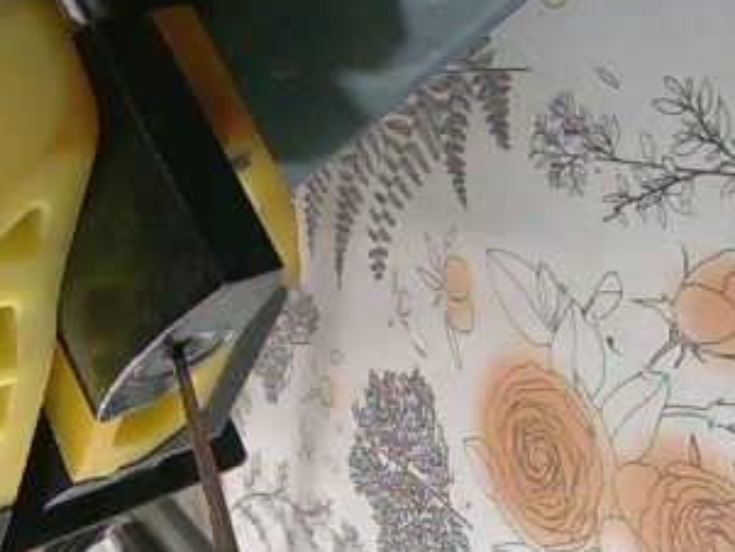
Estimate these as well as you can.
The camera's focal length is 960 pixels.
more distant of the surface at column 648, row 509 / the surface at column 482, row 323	surface at column 482, row 323
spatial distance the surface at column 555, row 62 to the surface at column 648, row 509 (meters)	0.082
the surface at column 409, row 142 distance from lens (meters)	0.230
